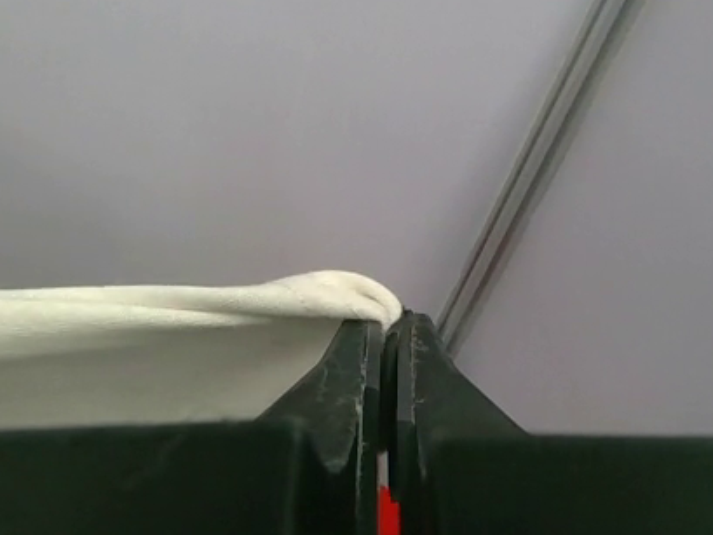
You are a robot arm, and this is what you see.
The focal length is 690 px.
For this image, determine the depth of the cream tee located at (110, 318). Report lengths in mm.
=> It's roughly 152 millimeters from the lens.
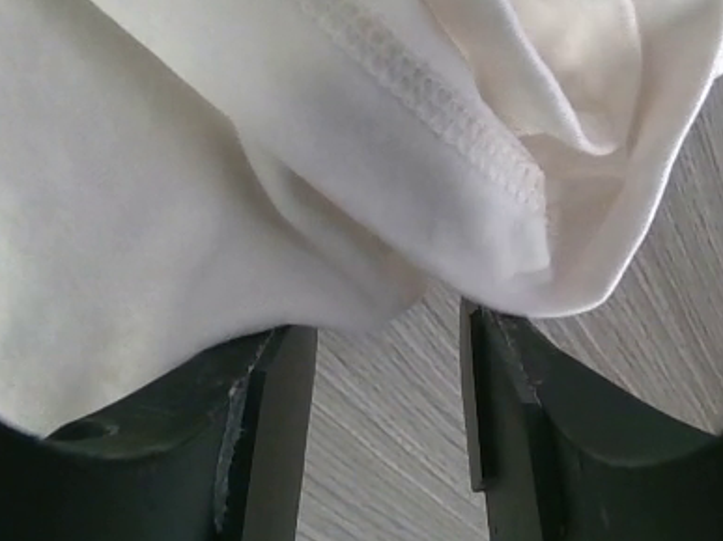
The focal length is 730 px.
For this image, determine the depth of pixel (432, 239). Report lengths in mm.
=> It's roughly 128 millimeters from the lens.
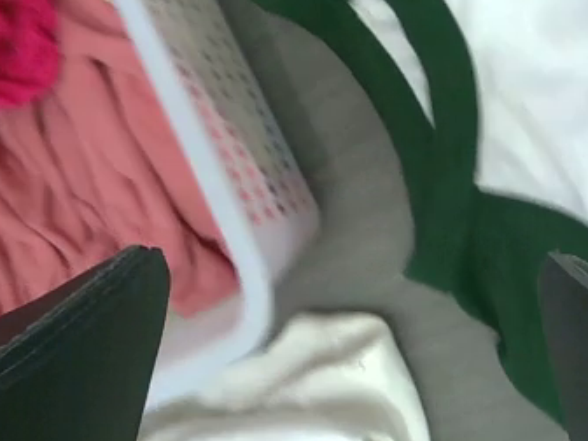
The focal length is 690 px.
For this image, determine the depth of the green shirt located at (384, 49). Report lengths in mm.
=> It's roughly 336 millimeters from the lens.
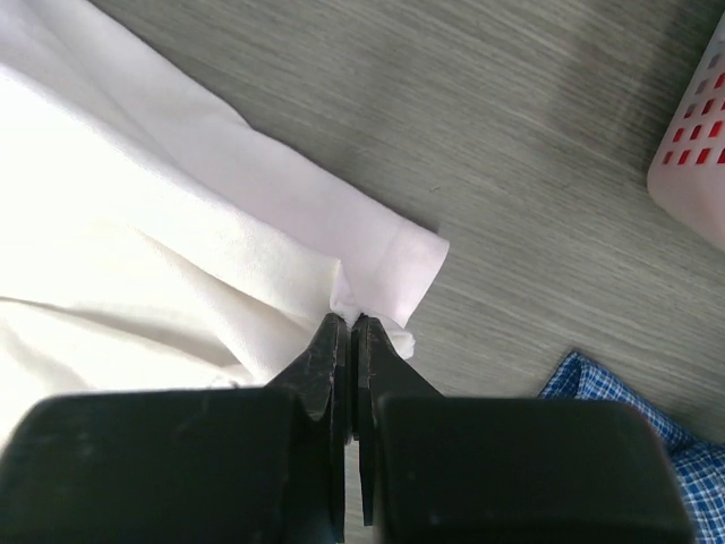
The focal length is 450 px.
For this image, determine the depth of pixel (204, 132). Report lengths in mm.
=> It's roughly 196 millimeters from the lens.
